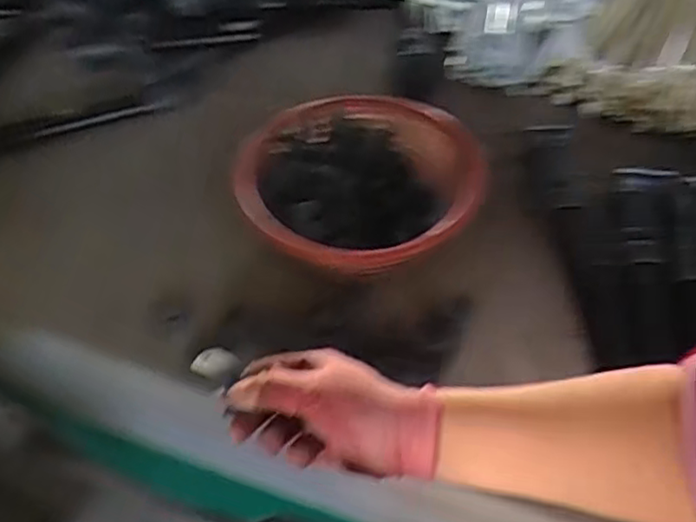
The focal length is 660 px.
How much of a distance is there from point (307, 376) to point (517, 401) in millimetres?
137

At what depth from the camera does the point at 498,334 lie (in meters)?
0.766

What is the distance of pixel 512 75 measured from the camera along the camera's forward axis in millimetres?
1085

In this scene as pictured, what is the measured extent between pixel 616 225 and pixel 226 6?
750 millimetres

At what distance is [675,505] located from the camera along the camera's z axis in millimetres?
393

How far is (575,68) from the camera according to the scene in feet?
3.386

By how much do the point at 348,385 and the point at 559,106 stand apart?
0.818 m

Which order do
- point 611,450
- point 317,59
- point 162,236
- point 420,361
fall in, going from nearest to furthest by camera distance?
point 611,450 < point 420,361 < point 162,236 < point 317,59

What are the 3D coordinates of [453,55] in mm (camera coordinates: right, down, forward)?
(178, -344, 1109)

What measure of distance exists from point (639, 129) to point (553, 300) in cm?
37.8

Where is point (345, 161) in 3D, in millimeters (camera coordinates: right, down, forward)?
(-3, -135, 898)

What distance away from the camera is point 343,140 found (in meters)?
0.920

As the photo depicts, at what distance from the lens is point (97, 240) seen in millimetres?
991

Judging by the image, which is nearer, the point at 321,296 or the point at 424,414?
the point at 424,414

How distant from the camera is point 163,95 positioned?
1.110 metres

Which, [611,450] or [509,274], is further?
[509,274]

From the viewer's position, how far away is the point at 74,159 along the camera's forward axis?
0.975 meters

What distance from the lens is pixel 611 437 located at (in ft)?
1.311

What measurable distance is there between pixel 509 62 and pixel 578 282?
45.1 cm

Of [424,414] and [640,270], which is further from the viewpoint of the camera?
[640,270]

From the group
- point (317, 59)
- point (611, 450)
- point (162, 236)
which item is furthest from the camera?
point (317, 59)

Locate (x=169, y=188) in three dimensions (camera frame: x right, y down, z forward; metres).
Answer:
(-0.262, -0.106, 0.972)

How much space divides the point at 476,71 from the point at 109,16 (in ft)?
2.417
